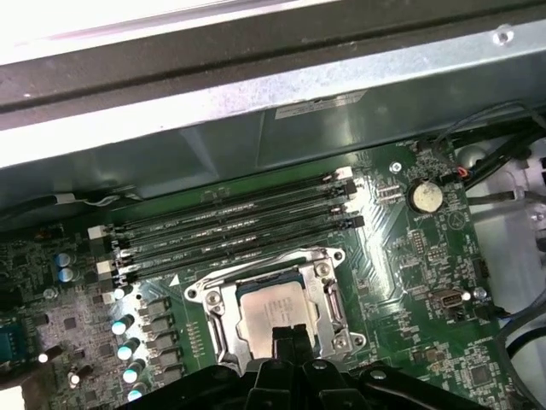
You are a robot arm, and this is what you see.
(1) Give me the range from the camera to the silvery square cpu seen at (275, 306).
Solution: 20.4 centimetres from the camera.
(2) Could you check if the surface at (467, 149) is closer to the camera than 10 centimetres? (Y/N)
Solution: N
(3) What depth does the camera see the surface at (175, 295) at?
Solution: The depth is 20.8 centimetres.
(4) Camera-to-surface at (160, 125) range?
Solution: Looks like 6.5 centimetres.
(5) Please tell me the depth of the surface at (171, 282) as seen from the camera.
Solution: The depth is 20.8 centimetres.
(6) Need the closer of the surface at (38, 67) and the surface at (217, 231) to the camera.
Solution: The surface at (38, 67) is nearer the lens.
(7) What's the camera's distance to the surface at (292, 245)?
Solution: Its depth is about 21.4 centimetres.
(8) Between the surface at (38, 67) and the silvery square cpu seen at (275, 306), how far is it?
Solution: The distance is about 17.2 centimetres.
